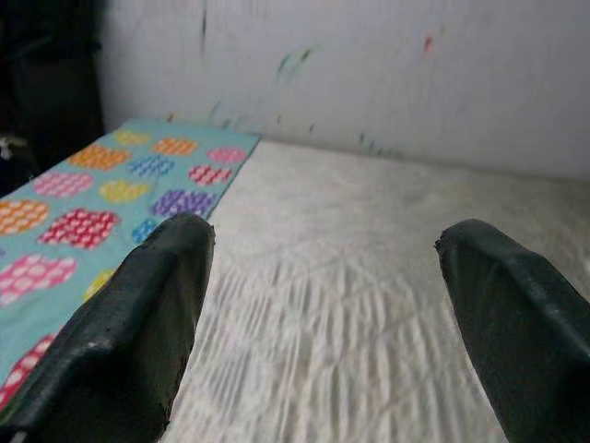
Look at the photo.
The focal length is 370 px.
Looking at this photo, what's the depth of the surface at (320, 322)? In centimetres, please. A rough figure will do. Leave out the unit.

65

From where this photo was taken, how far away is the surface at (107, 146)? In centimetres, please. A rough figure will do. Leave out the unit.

117

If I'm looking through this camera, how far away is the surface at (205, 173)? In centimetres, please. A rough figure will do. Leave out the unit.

109

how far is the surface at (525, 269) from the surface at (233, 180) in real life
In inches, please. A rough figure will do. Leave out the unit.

41

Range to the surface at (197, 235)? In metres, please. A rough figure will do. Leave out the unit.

0.09

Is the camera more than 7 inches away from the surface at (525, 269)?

No

